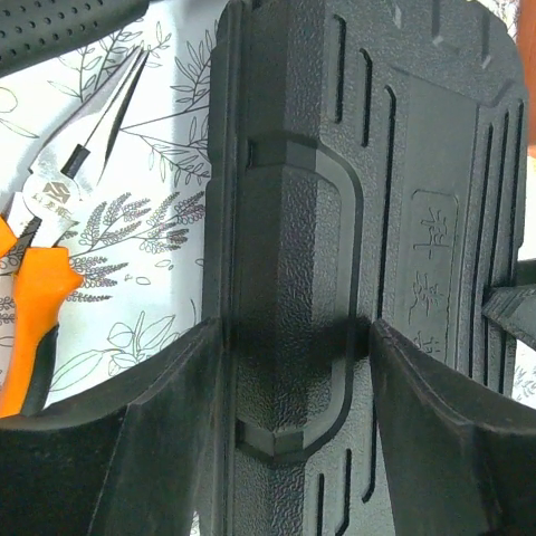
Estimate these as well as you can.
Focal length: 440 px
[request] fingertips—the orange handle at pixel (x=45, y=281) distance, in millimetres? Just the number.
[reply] 79
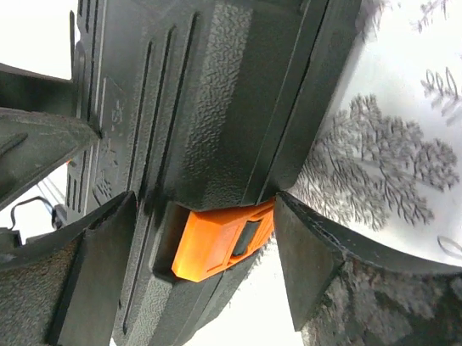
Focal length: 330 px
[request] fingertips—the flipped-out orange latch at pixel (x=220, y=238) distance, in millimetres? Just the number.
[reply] 22
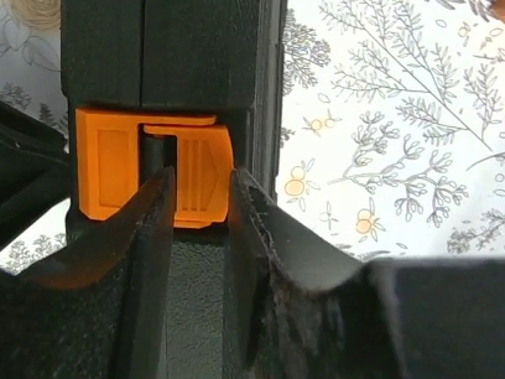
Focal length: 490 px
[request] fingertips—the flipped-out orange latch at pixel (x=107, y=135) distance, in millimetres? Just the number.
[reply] 33
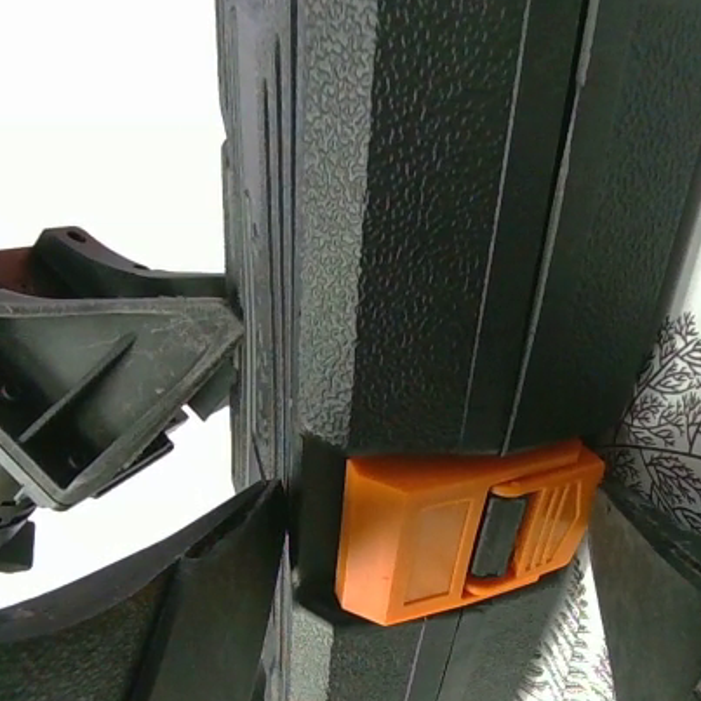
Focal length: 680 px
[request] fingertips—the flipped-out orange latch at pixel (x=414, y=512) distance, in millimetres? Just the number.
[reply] 33
